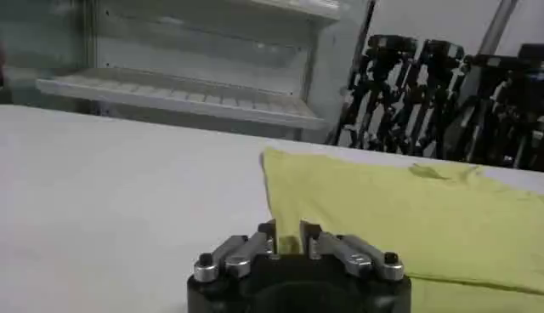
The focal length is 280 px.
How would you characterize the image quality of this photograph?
The image is somewhat soft and low in resolution, with fine details blurred.
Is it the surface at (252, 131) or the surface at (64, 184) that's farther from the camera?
the surface at (252, 131)
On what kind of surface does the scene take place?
A plain white tabletop.
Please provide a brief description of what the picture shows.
A robotic gripper is positioned over a white table on which a yellow-green fabric item lies, with a pale shelf and several black tripod-like stands in the background.
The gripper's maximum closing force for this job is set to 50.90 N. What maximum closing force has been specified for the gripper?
50.90 N
